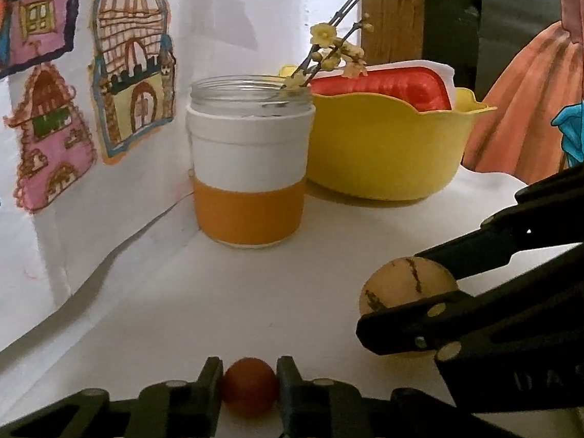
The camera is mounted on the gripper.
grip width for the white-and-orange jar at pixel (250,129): 7.4 cm
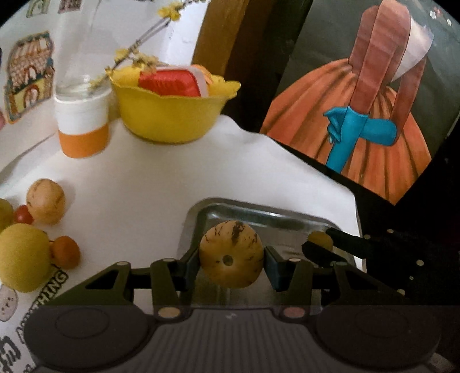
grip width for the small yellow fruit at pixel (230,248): 4.2 cm
